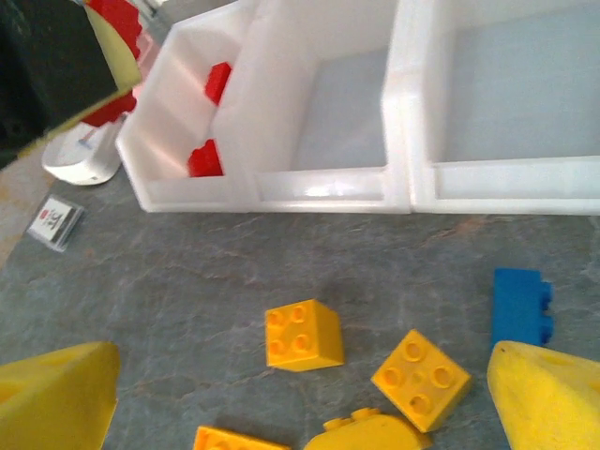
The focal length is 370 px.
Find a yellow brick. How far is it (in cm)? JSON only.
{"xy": [419, 379], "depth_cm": 16.5}
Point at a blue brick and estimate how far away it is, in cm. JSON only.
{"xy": [521, 295], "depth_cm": 16.7}
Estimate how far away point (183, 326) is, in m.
0.292
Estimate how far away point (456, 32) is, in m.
0.284
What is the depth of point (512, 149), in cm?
22.8
